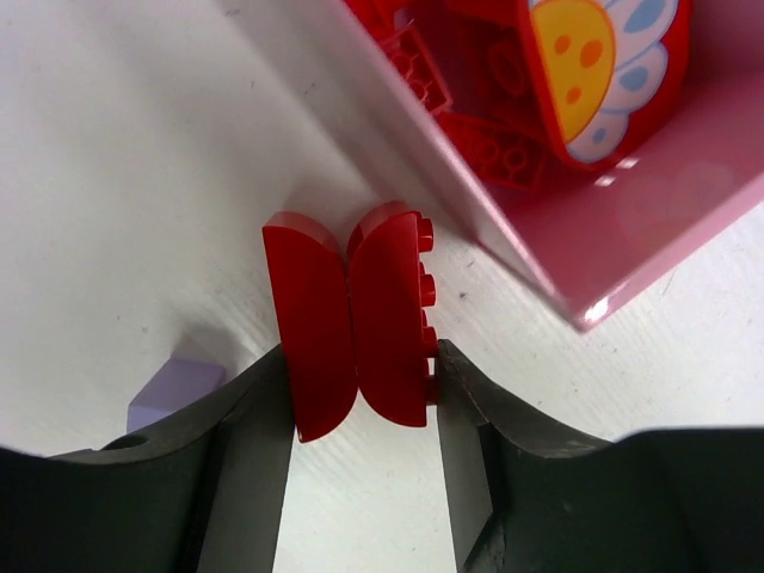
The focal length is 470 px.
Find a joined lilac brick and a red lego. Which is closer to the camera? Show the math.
Joined lilac brick: at (182, 381), depth ≈ 14.9 cm
Red lego: at (306, 269), depth ≈ 12.4 cm
Depths: 12.4 < 14.9
Closer: red lego
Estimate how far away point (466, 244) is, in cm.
15.5
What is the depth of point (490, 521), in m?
0.070
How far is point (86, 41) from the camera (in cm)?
13.2
